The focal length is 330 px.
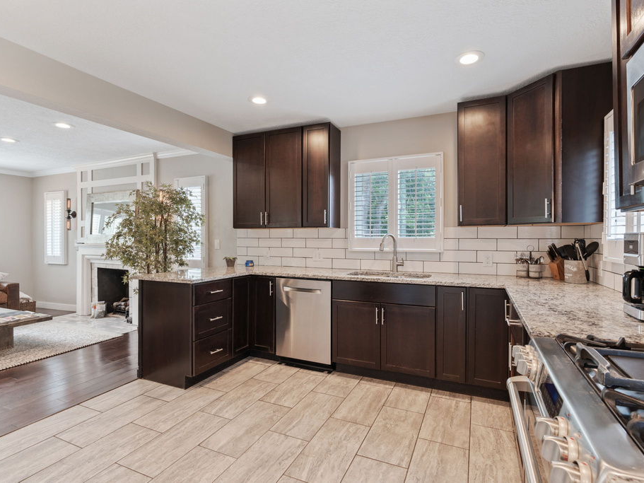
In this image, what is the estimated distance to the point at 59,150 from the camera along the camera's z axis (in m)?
4.99

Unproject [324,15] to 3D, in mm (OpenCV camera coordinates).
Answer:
(16, -1256, 1835)

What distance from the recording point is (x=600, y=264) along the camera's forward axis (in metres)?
2.27

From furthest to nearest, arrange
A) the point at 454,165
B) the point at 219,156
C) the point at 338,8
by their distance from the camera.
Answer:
the point at 219,156 → the point at 454,165 → the point at 338,8

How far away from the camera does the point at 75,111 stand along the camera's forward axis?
2554mm

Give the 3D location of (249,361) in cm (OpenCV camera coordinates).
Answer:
(-74, 124, 346)

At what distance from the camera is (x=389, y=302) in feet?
9.29

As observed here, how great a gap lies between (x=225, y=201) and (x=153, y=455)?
3.08 meters

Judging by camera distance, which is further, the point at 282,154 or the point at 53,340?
the point at 53,340

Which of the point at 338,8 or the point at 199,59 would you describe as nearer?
the point at 338,8

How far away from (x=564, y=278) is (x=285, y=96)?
8.94 feet

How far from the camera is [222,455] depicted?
1952 millimetres

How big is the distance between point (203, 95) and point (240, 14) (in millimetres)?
1180

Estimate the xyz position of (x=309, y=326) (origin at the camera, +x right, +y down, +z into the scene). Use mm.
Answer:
(-108, 814, 3172)

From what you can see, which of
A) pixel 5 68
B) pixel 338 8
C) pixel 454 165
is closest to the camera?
pixel 338 8

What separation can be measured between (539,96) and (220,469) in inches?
127

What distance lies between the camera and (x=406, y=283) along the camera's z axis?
275 centimetres

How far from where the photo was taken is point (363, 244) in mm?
3519

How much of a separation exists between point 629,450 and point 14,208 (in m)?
8.67

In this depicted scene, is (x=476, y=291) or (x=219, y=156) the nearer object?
(x=476, y=291)

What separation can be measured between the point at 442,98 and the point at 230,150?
239 centimetres

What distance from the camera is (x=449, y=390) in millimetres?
2696

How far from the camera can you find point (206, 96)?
2910 mm
